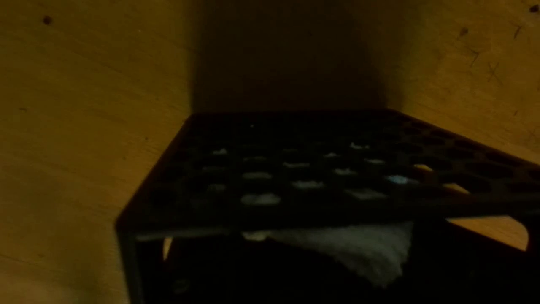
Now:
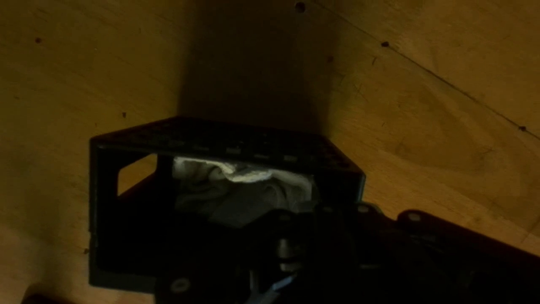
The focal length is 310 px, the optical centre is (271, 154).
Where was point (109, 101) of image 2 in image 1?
[162, 105]
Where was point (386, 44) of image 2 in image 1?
[535, 8]
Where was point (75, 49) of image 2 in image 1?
[108, 32]
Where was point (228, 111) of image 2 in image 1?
[326, 108]
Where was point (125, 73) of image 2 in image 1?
[184, 65]
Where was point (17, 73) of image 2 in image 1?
[19, 73]
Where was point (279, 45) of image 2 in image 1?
[400, 16]
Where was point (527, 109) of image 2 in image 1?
out of view
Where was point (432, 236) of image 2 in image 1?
on the gripper
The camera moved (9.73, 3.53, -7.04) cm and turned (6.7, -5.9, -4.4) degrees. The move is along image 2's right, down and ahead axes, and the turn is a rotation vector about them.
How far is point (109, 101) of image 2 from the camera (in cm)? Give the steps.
Match in image 1: (162, 105)
Lens distortion: small
Without the rotation = (162, 105) rotated by (-6.7, 5.9, 4.4) degrees = (200, 136)
Shift in x = 200 - 109 = 91 px
Pixels from centre = 200 - 271 = -71 px
Depth = (focal length * move right - pixels from centre * move ahead) / shift = (310 * 9.73 - (-71) * (-7.04)) / 91 = (3016.3 - 499.84) / 91 = 2516.46 / 91 = 27.7 cm
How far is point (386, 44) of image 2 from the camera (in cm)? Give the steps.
Match in image 1: (535, 8)
Lens distortion: small
Without the rotation = (535, 8) rotated by (-6.7, 5.9, 4.4) degrees = (591, 61)
Shift in x = 591 - 386 = 205 px
Pixels from centre = 591 - 271 = 320 px
Depth = (focal length * move right - pixels from centre * move ahead) / shift = (310 * 9.73 - 320 * (-7.04)) / 205 = (3016.3 - (-2252.8)) / 205 = 5269.1 / 205 = 25.7 cm
